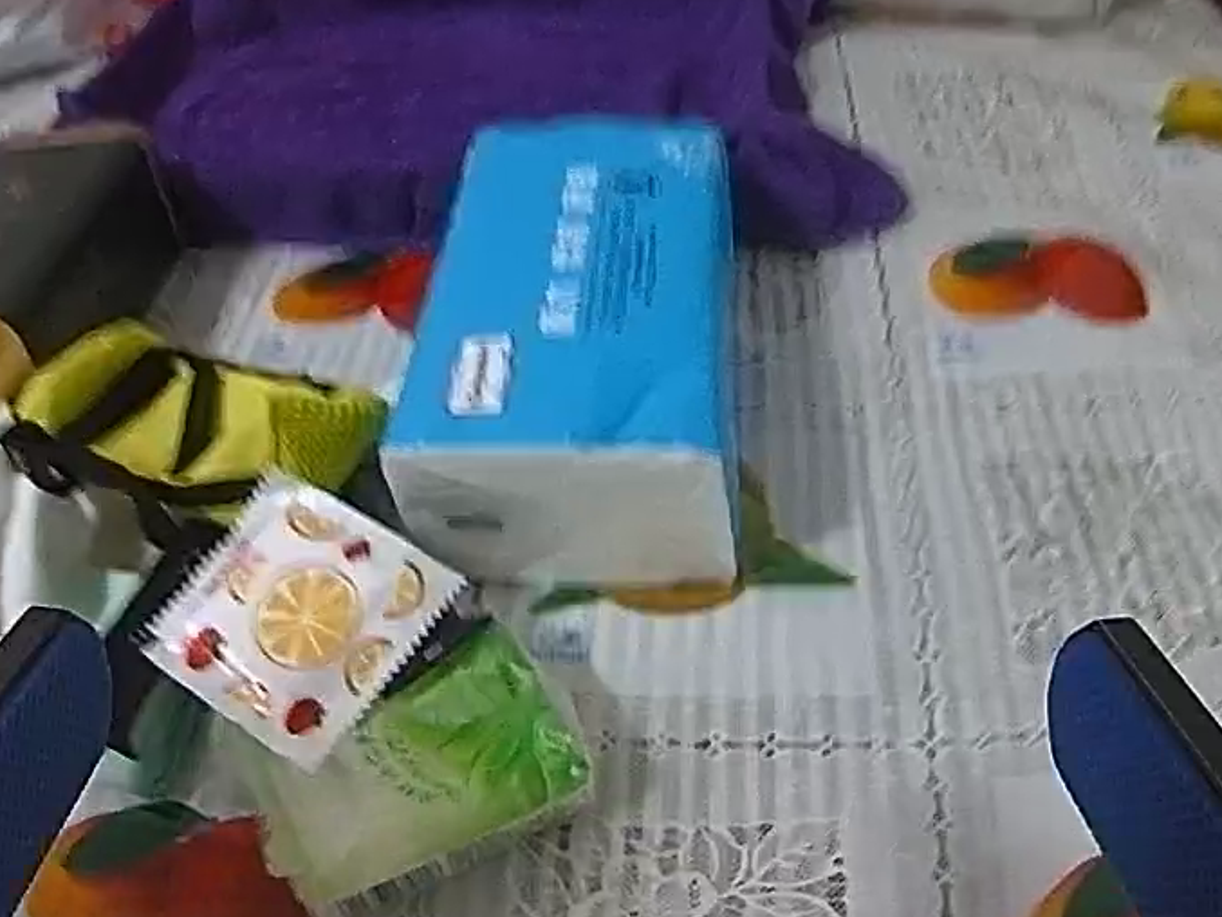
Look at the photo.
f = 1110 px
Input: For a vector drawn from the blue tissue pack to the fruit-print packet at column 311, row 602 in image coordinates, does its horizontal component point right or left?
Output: Left
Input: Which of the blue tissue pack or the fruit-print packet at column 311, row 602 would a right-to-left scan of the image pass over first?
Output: The blue tissue pack
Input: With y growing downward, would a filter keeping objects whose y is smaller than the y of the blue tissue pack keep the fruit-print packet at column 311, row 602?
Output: No
